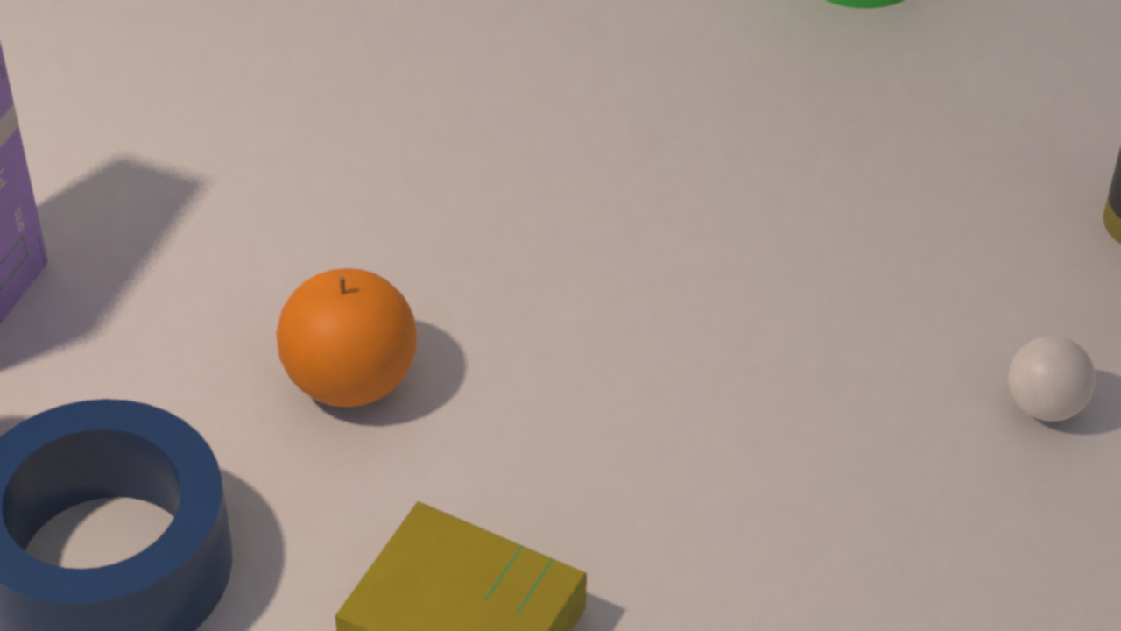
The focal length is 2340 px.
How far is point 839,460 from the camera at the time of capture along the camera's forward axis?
108.2 centimetres

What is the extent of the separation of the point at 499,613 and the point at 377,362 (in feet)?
0.466

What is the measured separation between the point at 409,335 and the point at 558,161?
0.586 ft

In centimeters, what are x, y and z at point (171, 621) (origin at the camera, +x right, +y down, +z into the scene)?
(-16.6, 13.0, 99.6)

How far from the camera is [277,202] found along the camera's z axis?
1194mm

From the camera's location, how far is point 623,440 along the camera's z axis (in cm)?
108.9

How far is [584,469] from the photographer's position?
1077 millimetres

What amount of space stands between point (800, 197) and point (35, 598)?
450mm

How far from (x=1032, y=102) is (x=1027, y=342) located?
0.175 meters

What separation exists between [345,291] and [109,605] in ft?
0.613

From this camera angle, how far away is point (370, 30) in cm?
128.7

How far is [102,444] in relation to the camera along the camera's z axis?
1036 mm

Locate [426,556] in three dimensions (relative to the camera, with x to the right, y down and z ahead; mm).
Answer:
(-58, 104, 1008)

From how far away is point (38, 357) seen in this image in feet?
3.677

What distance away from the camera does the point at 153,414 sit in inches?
40.71

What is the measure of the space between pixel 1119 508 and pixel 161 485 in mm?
434

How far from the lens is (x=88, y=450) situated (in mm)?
1037

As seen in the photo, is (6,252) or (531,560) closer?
(531,560)

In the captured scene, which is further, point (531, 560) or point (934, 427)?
point (934, 427)

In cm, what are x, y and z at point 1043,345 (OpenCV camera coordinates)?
(22.3, 1.4, 108.0)
